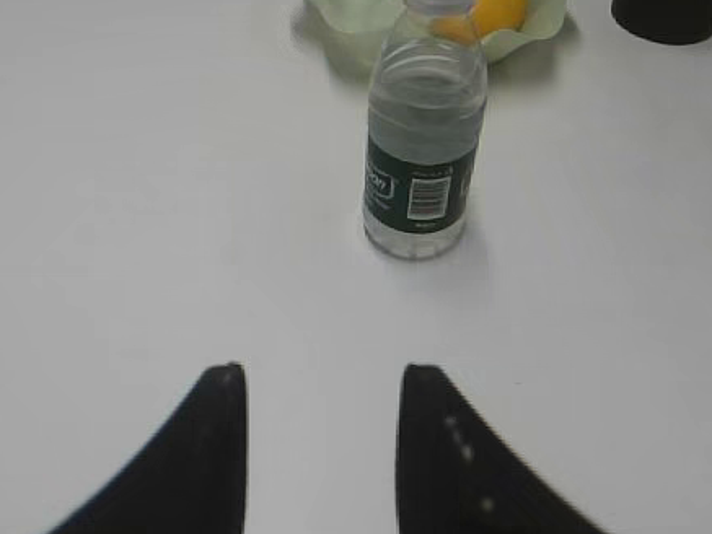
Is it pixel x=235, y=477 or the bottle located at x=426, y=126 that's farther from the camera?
The bottle located at x=426, y=126
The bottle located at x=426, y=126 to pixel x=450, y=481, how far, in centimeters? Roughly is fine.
31 cm
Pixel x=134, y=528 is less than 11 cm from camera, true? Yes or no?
Yes
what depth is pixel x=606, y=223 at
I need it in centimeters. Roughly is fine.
48 cm
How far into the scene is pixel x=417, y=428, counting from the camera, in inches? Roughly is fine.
4 in
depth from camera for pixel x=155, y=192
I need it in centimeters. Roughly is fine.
48 cm
